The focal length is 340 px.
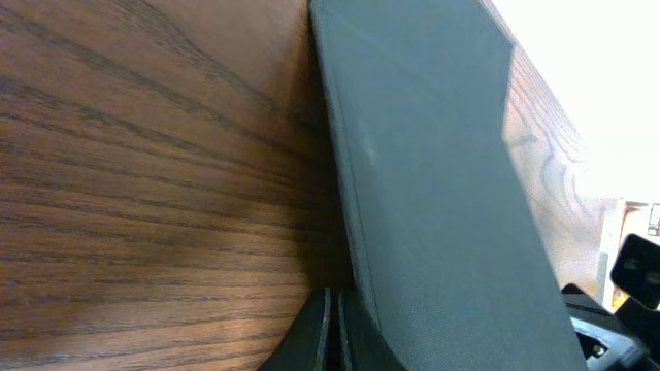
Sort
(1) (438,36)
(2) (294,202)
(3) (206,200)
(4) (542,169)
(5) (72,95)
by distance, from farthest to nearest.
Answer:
1. (4) (542,169)
2. (1) (438,36)
3. (2) (294,202)
4. (3) (206,200)
5. (5) (72,95)

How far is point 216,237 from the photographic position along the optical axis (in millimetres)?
113

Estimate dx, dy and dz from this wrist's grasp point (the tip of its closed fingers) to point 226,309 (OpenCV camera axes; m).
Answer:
(-0.037, 0.010, 0.022)

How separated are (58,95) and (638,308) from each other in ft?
1.073

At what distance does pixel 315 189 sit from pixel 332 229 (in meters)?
0.022

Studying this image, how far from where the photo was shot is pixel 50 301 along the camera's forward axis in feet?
0.273

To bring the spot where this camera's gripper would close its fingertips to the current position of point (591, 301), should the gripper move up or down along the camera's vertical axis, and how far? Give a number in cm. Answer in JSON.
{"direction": "down", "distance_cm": 5.4}

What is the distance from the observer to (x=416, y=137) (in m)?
0.170

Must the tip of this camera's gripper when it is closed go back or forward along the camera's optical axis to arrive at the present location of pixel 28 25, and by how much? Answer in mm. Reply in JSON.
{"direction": "back", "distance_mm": 19}

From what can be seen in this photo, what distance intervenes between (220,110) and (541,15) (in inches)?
11.76

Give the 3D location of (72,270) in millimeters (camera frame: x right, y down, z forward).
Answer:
(-67, 22, 86)

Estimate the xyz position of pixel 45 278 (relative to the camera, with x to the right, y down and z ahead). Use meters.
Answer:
(-0.071, 0.023, 0.082)

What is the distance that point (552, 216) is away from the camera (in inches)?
16.43

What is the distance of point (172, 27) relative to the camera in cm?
9.7

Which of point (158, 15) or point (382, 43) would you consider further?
point (382, 43)

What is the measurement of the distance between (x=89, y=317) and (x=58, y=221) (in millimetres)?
28

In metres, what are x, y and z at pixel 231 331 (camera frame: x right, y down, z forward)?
(-0.036, 0.052, 0.120)

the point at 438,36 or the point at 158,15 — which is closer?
the point at 158,15

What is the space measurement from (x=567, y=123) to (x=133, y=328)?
50.0 cm

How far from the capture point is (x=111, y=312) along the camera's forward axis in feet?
0.305

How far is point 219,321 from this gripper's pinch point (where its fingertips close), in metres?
0.046

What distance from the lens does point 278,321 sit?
0.134 meters

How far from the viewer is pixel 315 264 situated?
0.478 ft

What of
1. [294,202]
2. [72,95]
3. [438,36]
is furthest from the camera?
[438,36]

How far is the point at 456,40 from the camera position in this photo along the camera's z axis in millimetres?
212
